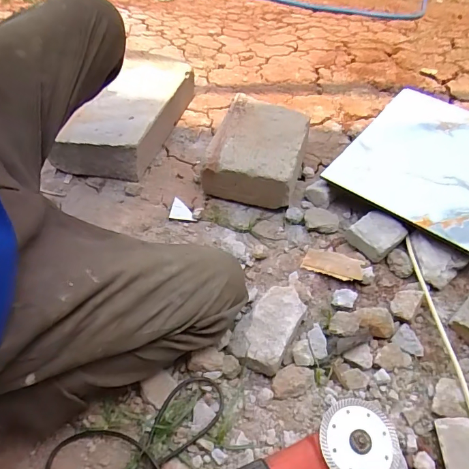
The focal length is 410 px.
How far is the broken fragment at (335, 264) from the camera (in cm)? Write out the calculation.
Edges: (303, 256), (363, 274)
True size ≈ 12.5 cm
Size in the image = sqrt((363 - 303)^2 + (274 - 256)^2) = 63 px
Distance from the camera = focal length * true size / size in the image = 410 * 12.5 / 63 = 81.3 cm
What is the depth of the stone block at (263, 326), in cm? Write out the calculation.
Edges: (291, 286), (251, 369)
True size ≈ 15.8 cm
Size in the image = sqrt((291 - 251)^2 + (369 - 286)^2) = 92 px
Distance from the camera = focal length * true size / size in the image = 410 * 15.8 / 92 = 70.4 cm
